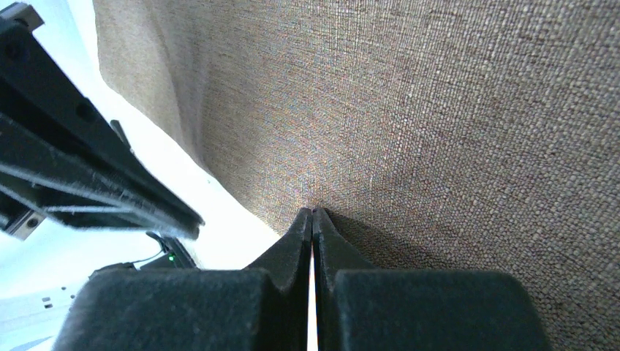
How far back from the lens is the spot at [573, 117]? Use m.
Around 0.07 meters.
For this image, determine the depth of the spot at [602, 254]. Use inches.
Around 3 inches.
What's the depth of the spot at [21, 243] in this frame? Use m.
Around 0.64 meters.
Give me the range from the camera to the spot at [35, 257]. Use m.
Around 0.66 meters.
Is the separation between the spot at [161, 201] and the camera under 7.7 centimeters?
No.
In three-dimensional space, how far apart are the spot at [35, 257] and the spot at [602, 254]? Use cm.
Around 89 centimeters.
